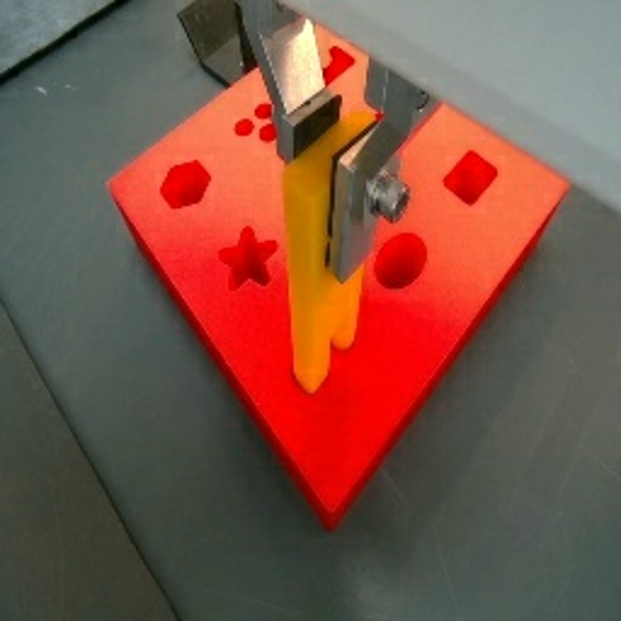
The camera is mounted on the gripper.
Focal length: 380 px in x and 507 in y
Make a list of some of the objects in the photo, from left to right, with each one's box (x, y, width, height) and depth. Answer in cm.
1. red shape sorting board: [109, 73, 459, 456], 25.9 cm
2. black metal bracket: [177, 0, 80, 87], 39.7 cm

